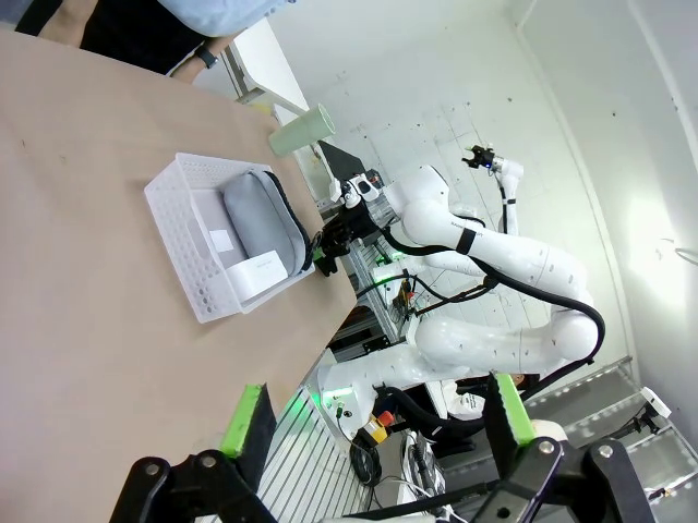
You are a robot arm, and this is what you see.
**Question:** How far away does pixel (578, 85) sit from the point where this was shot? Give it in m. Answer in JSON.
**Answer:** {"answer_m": 2.52}

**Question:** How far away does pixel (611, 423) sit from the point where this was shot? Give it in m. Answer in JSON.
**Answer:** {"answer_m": 2.54}

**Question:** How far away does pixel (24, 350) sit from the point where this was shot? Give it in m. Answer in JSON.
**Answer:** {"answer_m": 0.24}

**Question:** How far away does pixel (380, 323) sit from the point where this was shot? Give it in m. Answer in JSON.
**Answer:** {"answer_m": 2.24}

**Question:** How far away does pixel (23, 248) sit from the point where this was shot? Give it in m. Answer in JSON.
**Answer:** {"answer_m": 0.27}

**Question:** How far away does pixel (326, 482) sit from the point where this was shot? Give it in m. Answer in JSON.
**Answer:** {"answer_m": 0.83}

